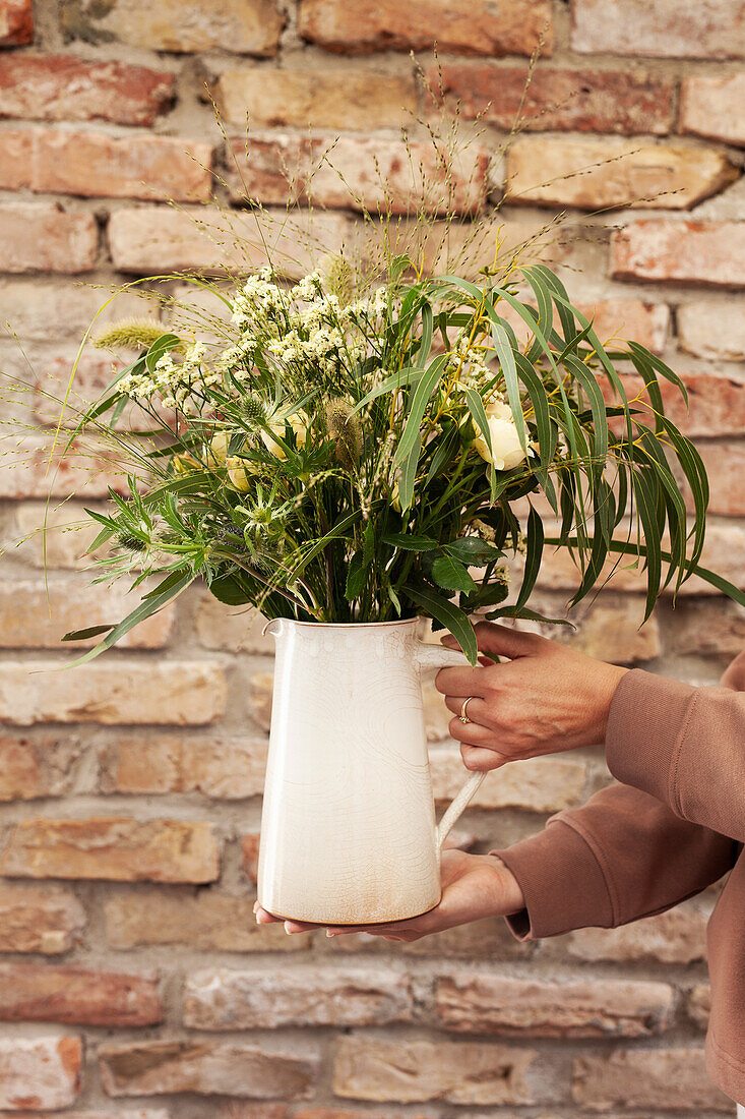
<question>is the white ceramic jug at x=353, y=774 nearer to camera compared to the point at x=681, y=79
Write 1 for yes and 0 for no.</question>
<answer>1</answer>
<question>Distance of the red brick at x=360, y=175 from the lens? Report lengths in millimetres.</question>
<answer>1200 mm, roughly.</answer>
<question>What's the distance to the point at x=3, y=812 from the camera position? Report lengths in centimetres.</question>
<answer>That's 123.0 cm.</answer>
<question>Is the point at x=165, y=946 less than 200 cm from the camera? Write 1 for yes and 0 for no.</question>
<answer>1</answer>
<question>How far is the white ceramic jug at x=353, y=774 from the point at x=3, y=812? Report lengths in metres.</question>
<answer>Best guess: 0.529 m.</answer>
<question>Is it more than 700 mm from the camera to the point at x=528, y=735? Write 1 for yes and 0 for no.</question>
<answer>1</answer>
